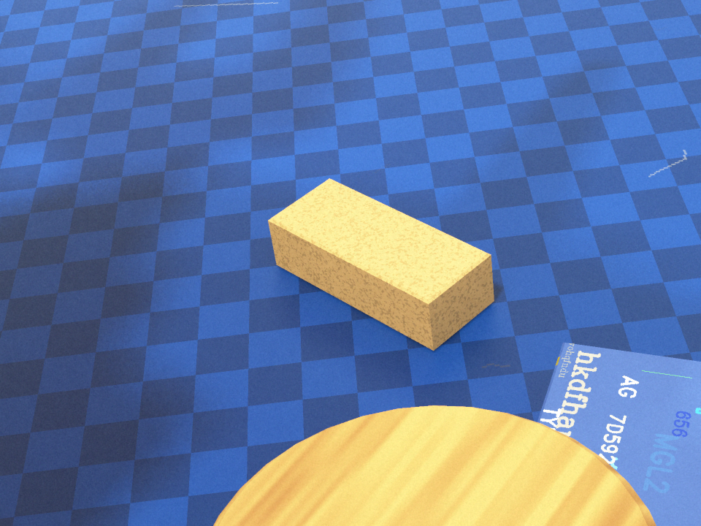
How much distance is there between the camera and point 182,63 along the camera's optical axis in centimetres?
57.6

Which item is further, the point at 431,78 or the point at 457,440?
the point at 431,78

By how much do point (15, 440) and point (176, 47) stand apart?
0.24m

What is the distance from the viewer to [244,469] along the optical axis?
383mm

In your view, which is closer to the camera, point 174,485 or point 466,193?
point 174,485

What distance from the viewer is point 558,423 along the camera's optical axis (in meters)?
0.35

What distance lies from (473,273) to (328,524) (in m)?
0.19

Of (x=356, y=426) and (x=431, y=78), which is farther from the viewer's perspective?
(x=431, y=78)

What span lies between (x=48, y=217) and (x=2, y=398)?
0.10 m

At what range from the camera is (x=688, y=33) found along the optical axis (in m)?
0.55

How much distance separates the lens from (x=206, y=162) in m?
0.51

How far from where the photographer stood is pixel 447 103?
525 mm

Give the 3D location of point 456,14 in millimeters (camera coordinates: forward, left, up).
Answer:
(581, -47, 109)

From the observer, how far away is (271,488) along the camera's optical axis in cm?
23.7

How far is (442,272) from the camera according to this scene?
410 mm

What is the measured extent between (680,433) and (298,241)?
5.87 inches

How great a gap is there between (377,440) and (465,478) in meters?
0.02

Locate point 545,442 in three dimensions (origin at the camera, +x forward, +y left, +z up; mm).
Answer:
(238, -35, -32)

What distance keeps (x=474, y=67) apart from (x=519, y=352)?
17.3 centimetres

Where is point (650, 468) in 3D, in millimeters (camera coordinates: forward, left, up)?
(332, -75, -52)

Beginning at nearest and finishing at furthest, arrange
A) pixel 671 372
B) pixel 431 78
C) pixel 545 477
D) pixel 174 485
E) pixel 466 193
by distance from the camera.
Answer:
pixel 545 477
pixel 671 372
pixel 174 485
pixel 466 193
pixel 431 78

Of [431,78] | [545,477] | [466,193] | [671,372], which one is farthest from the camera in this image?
[431,78]

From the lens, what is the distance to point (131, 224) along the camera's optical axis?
0.49m
